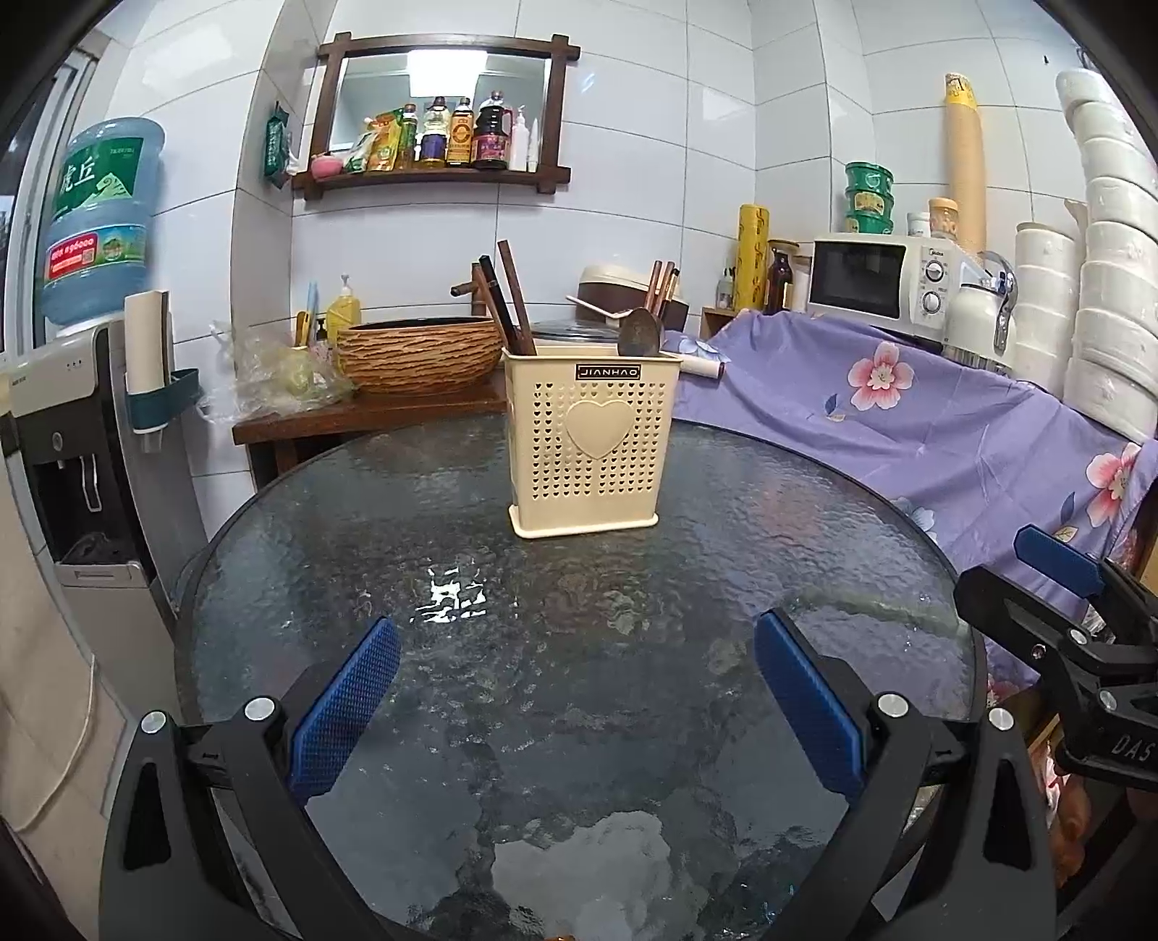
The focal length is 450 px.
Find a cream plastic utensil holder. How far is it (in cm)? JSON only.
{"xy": [588, 413], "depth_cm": 34.4}
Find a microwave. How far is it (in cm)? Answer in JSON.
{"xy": [890, 282], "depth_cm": 77.0}
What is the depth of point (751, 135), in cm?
113.5
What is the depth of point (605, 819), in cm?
15.7
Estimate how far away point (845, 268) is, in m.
0.894
